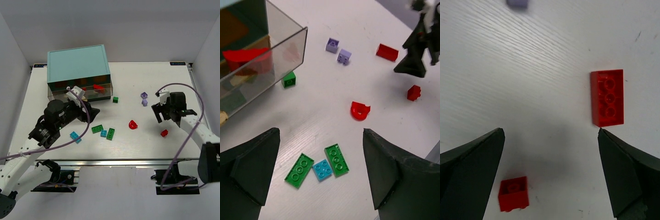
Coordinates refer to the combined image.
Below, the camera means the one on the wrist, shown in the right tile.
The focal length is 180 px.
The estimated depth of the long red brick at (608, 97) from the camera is 20.7 cm.
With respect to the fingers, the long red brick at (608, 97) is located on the right.
